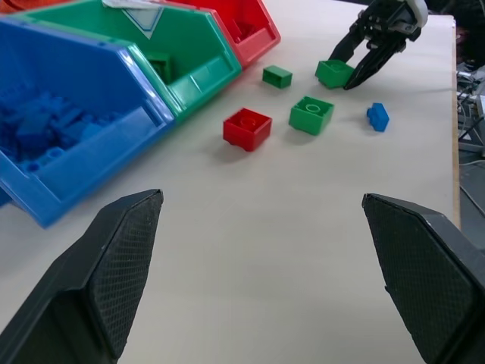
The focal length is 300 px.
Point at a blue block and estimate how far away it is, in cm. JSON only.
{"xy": [377, 115], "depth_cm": 27.7}
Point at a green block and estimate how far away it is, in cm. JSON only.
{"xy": [311, 115], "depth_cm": 25.8}
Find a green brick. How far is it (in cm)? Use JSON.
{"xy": [334, 73], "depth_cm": 33.1}
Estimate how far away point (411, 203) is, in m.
0.09
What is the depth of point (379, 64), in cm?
32.9
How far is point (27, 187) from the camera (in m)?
0.14
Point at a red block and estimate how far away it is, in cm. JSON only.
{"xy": [248, 128], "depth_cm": 24.5}
